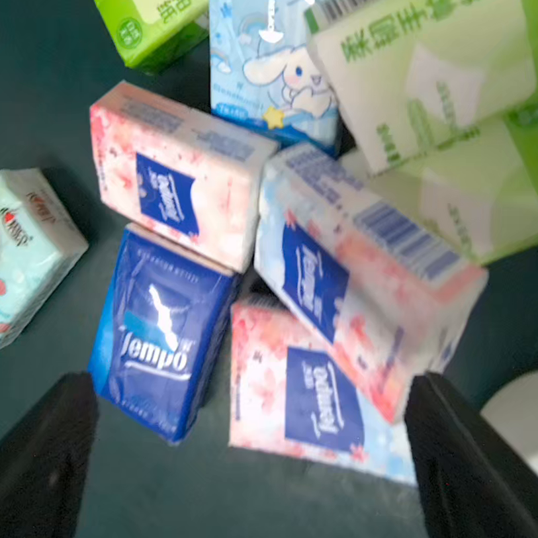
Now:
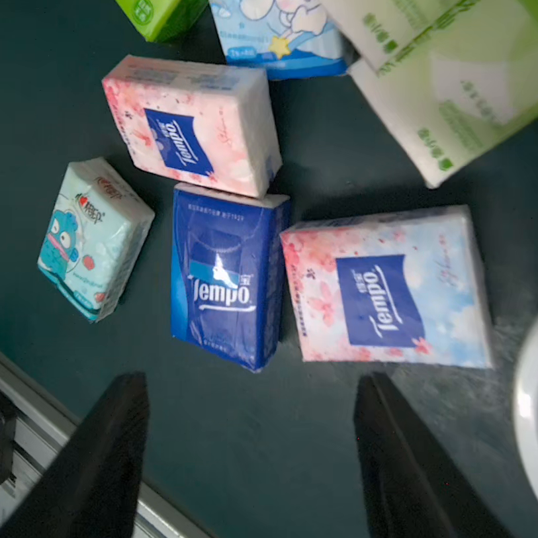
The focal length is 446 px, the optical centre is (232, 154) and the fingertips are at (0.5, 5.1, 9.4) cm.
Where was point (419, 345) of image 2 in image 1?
[356, 452]
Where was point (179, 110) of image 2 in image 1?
[179, 167]
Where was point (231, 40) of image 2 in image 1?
[224, 96]
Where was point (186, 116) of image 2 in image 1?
[186, 175]
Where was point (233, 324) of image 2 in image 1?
[161, 390]
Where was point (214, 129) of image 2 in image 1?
[216, 197]
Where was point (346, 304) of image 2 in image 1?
[289, 396]
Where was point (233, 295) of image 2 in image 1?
[168, 359]
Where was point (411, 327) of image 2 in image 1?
[351, 433]
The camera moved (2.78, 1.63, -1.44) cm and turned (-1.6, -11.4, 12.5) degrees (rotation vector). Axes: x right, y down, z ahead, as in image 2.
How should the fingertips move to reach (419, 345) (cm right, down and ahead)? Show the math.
In image 1: (356, 452)
Lens distortion: small
With the camera's turn undone = (356, 452) rotated by (1.6, 11.4, -12.5) degrees = (522, 415)
Parallax in x = 522 - 419 = 103 px
Pixels from centre = 522 - 232 = 290 px
Depth = (focal length * move right - pixels from centre * move ahead) / parallax = (446 * 2.78 - 290 * (-1.44)) / 103 = (1239.88 - (-417.6)) / 103 = 1657.48 / 103 = 16.1 cm
Right of the camera ≈ 6.7 cm
Down from the camera ≈ 6.5 cm
From the fingertips = (right, down, depth) - fingertips = (6.7, 6.5, 16.1) - (0.5, 5.1, 9.4) = (6.2, 1.4, 6.7) cm
Between the fingers? no
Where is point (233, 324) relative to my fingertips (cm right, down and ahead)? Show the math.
In image 1: (161, 390)
Lens distortion: small
With the camera's turn undone = (161, 390) rotated by (1.6, 11.4, -12.5) degrees = (301, 374)
Parallax in x = 301 - 233 = 68 px
Pixels from centre = 301 - 232 = 69 px
Depth = (focal length * move right - pixels from centre * move ahead) / parallax = (446 * 2.78 - 69 * (-1.44)) / 68 = (1239.88 - (-99.36)) / 68 = 1339.24 / 68 = 19.7 cm
Right of the camera ≈ 0.0 cm
Down from the camera ≈ 7.0 cm
From the fingertips = (right, down, depth) - fingertips = (0.0, 7.0, 19.7) - (0.5, 5.1, 9.4) = (-0.5, 1.9, 10.3) cm
Between the fingers? no
